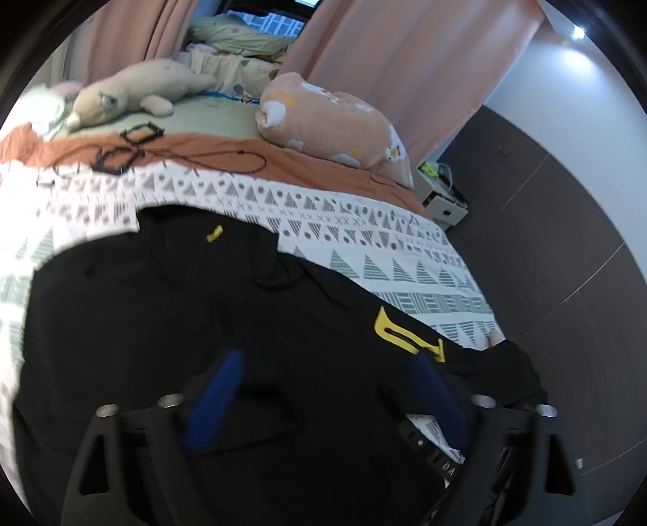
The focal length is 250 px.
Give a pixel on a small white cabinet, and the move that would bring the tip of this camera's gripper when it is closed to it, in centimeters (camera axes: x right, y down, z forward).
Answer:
(443, 202), offset (70.0, -49.9, 117.9)

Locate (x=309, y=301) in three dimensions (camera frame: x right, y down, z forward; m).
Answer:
(-0.024, 0.031, 0.381)

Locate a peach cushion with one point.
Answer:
(332, 117)

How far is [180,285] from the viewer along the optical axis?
0.292m

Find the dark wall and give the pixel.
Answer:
(566, 243)

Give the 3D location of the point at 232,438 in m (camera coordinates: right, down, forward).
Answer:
(-0.098, 0.165, 0.210)

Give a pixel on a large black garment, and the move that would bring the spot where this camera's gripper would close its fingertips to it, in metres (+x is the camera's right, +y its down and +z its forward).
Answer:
(182, 308), offset (-0.179, -0.001, 0.144)

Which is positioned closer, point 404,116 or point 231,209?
point 231,209

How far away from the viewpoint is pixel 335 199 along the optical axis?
1.936 feet

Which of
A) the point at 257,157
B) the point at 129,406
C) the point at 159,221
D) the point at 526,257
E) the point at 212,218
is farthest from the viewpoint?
the point at 526,257

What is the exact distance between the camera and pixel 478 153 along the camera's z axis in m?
1.325

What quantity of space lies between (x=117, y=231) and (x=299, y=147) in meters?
0.581

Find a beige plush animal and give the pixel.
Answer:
(138, 91)

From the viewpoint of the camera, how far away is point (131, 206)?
32.9 cm

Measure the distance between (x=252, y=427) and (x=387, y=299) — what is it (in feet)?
1.130

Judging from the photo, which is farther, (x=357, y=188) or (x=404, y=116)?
(x=404, y=116)

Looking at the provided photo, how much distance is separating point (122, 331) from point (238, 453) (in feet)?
0.631

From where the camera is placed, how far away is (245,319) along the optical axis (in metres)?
0.306

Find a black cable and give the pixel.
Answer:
(240, 152)

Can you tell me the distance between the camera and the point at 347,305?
1.341 ft

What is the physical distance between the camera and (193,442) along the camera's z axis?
61 millimetres

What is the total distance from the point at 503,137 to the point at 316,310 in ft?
5.750

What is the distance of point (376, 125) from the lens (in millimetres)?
767
